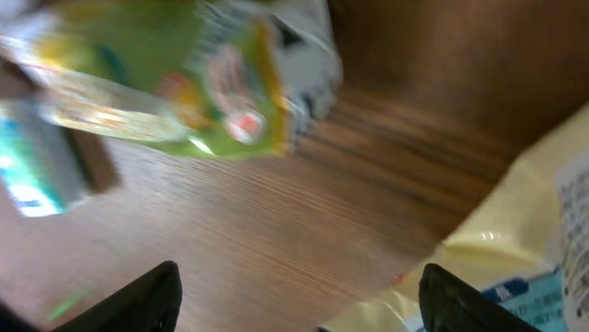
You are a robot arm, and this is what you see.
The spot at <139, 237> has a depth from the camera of 23.1 centimetres.
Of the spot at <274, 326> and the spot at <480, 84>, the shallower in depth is the spot at <480, 84>.
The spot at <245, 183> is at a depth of 17.9 centimetres.
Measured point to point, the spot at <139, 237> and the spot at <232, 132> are 15.9 centimetres apart.
